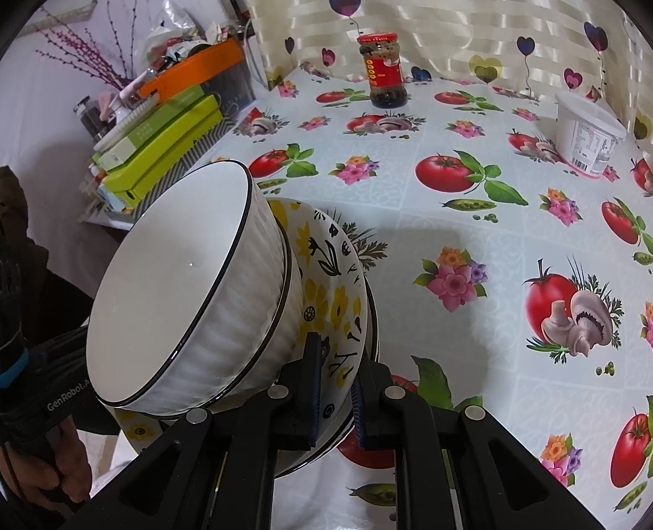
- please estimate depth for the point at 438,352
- 6.4 inches
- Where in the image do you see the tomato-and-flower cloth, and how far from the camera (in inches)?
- 480,239, 8.0 inches
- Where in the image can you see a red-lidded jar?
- 384,72
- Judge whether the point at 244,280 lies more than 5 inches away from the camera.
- no
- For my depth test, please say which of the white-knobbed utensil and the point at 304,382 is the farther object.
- not visible
